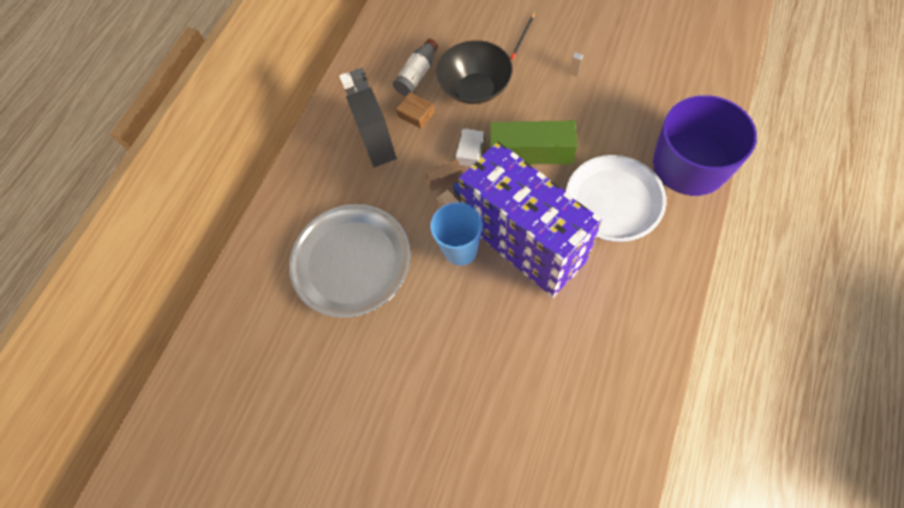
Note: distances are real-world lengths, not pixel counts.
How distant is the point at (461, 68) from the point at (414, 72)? 0.103 metres
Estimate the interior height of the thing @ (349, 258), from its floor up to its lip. 0.016 metres
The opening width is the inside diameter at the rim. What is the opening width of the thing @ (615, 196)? 0.174 metres
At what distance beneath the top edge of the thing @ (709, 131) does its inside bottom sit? 0.101 metres
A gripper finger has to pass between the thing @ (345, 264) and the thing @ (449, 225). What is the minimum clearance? 0.060 metres
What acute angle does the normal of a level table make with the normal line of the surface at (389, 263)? 2°
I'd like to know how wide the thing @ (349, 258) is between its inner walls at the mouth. 0.221 metres
